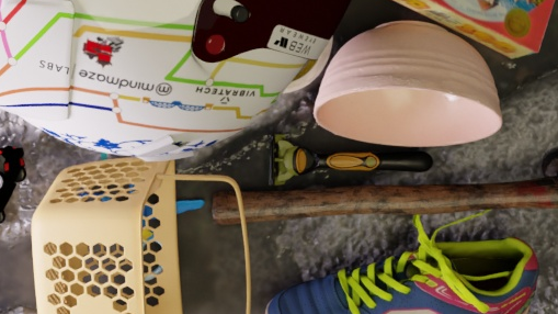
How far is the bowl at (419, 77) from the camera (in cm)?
82.0
